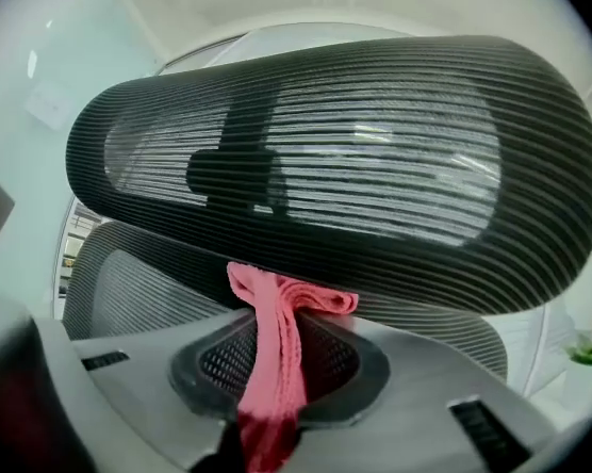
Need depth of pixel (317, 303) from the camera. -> 0.107 metres
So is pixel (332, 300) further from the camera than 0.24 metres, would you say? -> no
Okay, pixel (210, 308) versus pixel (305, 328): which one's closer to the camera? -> pixel (305, 328)
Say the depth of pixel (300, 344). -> 0.098 metres
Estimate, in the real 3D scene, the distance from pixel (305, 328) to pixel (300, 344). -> 0.015 metres
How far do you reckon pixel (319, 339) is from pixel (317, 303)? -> 0.028 metres
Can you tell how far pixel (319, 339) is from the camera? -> 0.082 metres
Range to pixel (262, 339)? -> 0.091 metres
